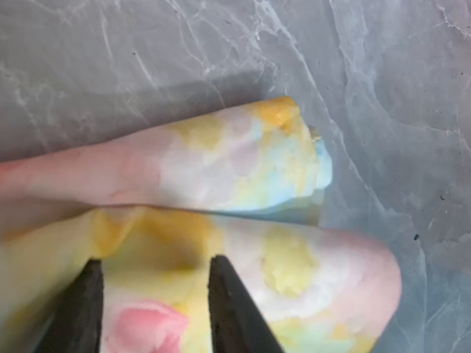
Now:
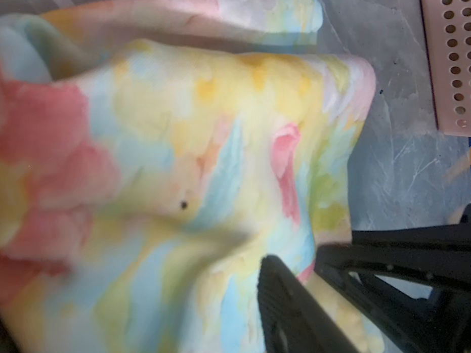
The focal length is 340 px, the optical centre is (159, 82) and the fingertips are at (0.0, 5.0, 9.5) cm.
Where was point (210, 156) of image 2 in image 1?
out of view
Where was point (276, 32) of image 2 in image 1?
[251, 203]
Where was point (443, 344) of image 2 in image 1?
out of view
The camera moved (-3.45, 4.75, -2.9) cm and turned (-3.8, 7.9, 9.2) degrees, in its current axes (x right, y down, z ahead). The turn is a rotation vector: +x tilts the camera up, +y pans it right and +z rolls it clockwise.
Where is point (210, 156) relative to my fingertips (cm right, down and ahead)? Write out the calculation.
Match in image 1: out of view, so can't triangulate
Depth by eye ~ 9.5 cm
Right of the camera ~ 1.4 cm
Down from the camera ~ 1.9 cm
From the fingertips = (right, down, depth) - fingertips = (1.4, 1.9, 9.5) - (0.0, 5.0, 9.5) = (1.4, -3.1, 0.0) cm
Is that point where the fingertips would close? no
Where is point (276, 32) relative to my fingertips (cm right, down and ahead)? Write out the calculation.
Match in image 1: (251, 203)
Lens distortion: small
Corrected for the turn = (251, 203) rotated by (3.8, -7.9, -9.2) degrees = (216, 163)
Parallax in y = 163 - 32 = 131 px
Pixels from centre = 163 - 82 = 81 px
Depth = (focal length * move down - pixels from centre * move ahead) / parallax = (340 * 4.75 - 81 * (-2.9)) / 131 = (1615 - (-234.9)) / 131 = 1849.9 / 131 = 14.1 cm
Right of the camera = (x - centre x) * depth / focal length = (276 - 159) * 14.1 / 340 = 4.9 cm
Down from the camera = (y - centre y) * depth / focal length = (32 - 82) * 14.1 / 340 = -2.1 cm
From the fingertips = (right, down, depth) - fingertips = (4.9, -2.1, 14.1) - (0.0, 5.0, 9.5) = (4.9, -7.1, 4.6) cm
Is that point where the fingertips would close? no
